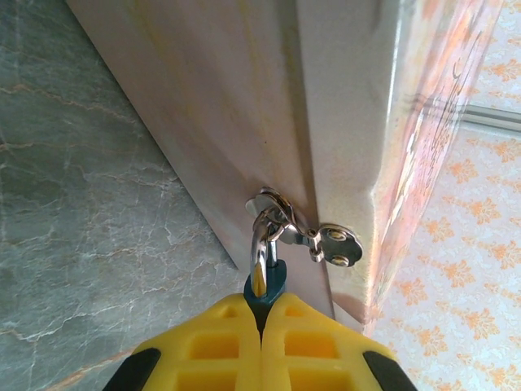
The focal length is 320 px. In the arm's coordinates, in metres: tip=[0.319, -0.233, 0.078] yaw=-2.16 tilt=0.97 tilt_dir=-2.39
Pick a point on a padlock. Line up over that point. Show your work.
Padlock: at (268, 284)
Where the gripper would land: (122, 229)
Offset right in the picture ≈ 0.003 m
Offset up in the picture ≈ 0.009 m, ignoring height (the point only appears below the landing spot because of the viewpoint)
Picture right, in the arm's axes = (cos(yaw), sin(yaw)) = (cos(-2.16), sin(-2.16)) = (-0.556, -0.831)
Picture up, in the arm's axes = (-sin(yaw), cos(yaw)) = (0.831, -0.556)
Move = offset right * picture right + offset up * picture up = 0.003 * (-0.556, -0.831) + 0.009 * (0.831, -0.556) = (0.006, -0.007) m
Target = tip + move = (0.319, -0.233) + (0.006, -0.007) = (0.325, -0.240) m
Distance to move = sqrt(0.006^2 + (-0.007)^2) = 0.009 m
Lined up to begin with (within 0.02 m)? 0.009 < 0.02, so yes
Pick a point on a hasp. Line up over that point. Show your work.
Hasp: at (335, 243)
Where the gripper would land: (122, 229)
Offset right in the picture ≈ 0.017 m
Offset up in the picture ≈ 0.022 m, ignoring height (the point only appears below the landing spot because of the viewpoint)
Picture right, in the arm's axes = (cos(yaw), sin(yaw)) = (cos(-2.16), sin(-2.16)) = (-0.556, -0.831)
Picture up, in the arm's axes = (-sin(yaw), cos(yaw)) = (0.831, -0.556)
Move = offset right * picture right + offset up * picture up = 0.017 * (-0.556, -0.831) + 0.022 * (0.831, -0.556) = (0.009, -0.026) m
Target = tip + move = (0.319, -0.233) + (0.009, -0.026) = (0.328, -0.259) m
Distance to move = sqrt(0.009^2 + (-0.026)^2) = 0.028 m
Lined up to begin with (within 0.02 m)? 0.028 >= 0.02, so no
